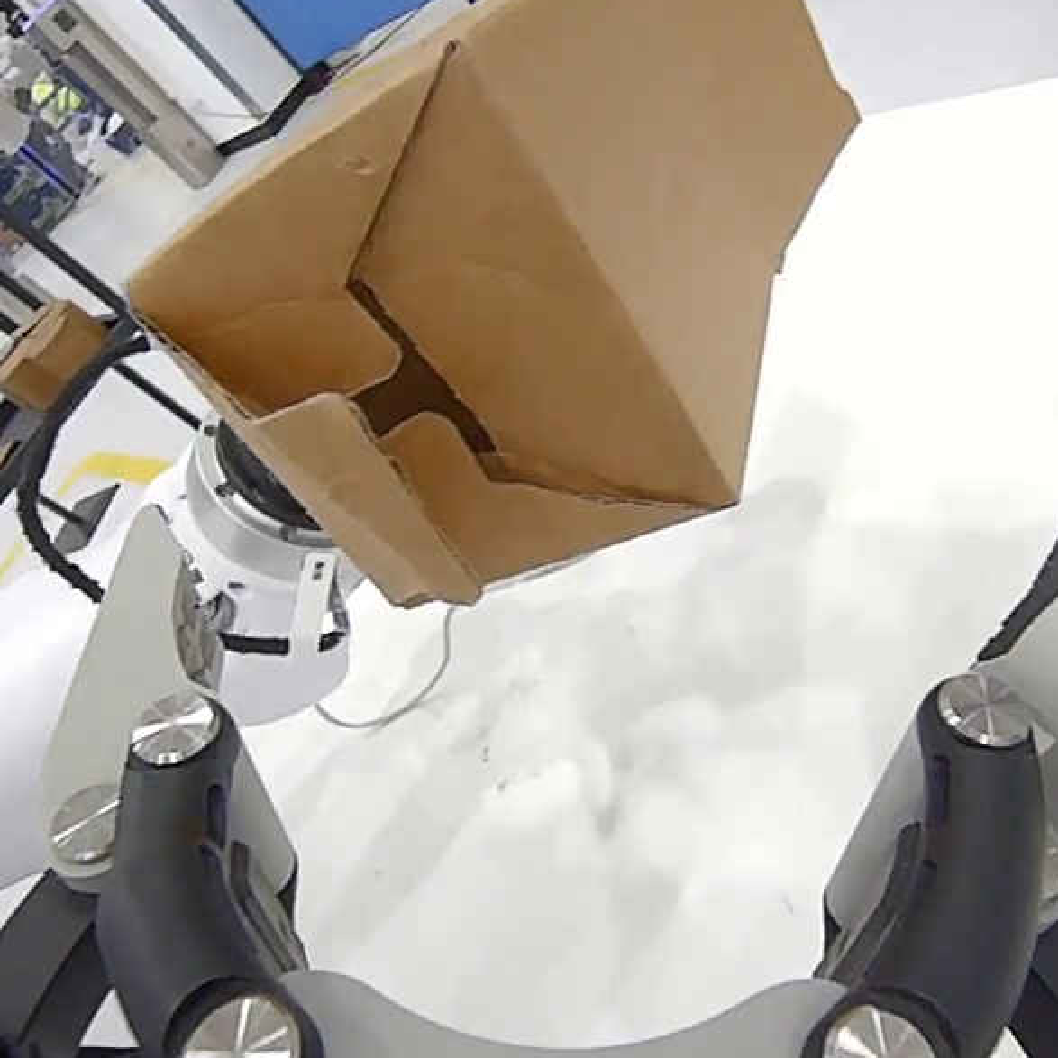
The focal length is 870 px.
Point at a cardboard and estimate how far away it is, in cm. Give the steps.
Location: (60, 337)
Edges: (7, 395), (86, 311)
Size in the image = √((86 - 7)² + (395 - 311)²) = 115 px
True size ≈ 16.2 cm
Depth = focal length · true size / size in the image = 870 · 16.2 / 115 = 122.6 cm
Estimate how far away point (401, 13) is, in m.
3.472
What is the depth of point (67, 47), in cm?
345.1
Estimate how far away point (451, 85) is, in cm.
11.7
